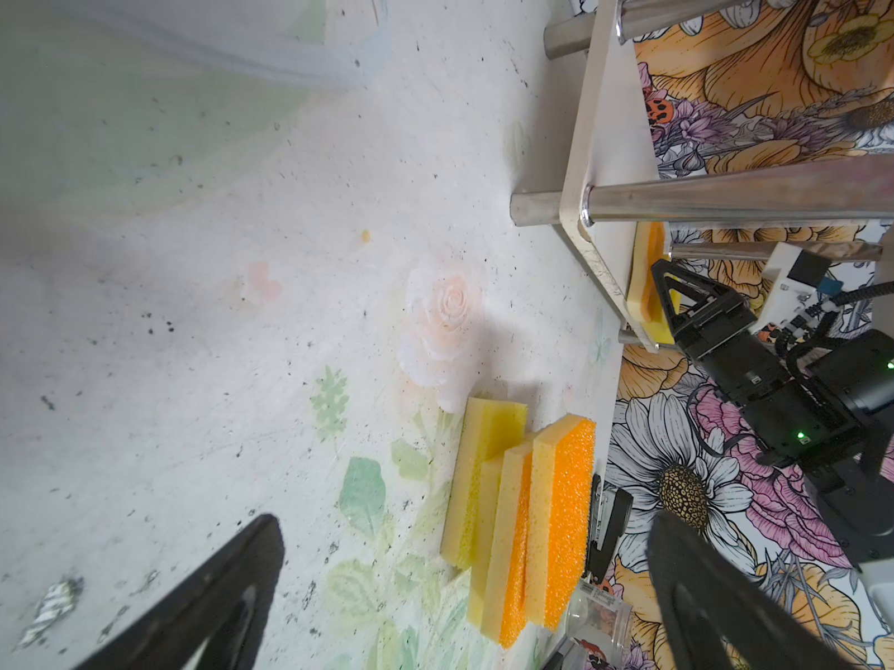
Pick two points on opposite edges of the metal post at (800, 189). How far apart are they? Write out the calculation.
True size: about 3.0 cm
Edge pixels: (799, 164), (802, 219)
Size in pixels = sqrt((802 - 799)^2 + (219 - 164)^2) = 55 px
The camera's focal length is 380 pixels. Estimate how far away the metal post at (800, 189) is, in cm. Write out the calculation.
Depth = focal length * true size / size in pixels = 380 * 3.0 / 55 = 20.7 cm
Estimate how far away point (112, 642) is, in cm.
6.0
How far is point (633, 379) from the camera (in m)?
0.792
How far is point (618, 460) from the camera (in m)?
0.774
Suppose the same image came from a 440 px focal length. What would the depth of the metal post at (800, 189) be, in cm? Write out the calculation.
Depth = focal length * true size / size in pixels = 440 * 3.0 / 55 = 24.0 cm
